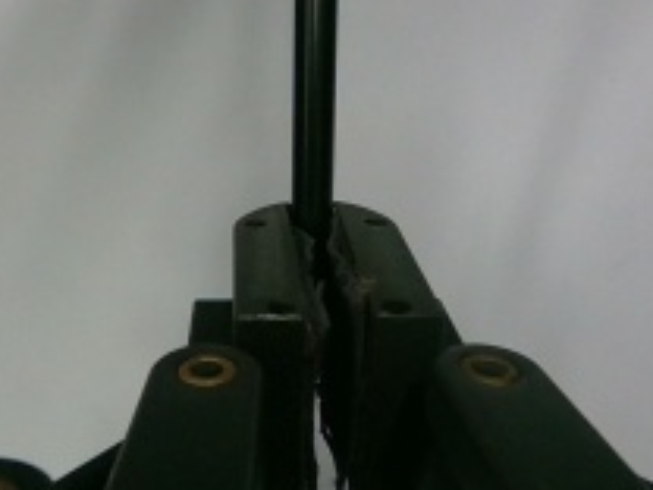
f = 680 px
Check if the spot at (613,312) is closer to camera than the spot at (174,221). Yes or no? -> Yes
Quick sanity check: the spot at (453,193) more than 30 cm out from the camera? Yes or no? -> No
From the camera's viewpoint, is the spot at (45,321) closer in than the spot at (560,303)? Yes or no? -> No
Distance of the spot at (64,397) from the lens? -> About 15.8 cm
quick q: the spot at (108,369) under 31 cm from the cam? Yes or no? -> Yes
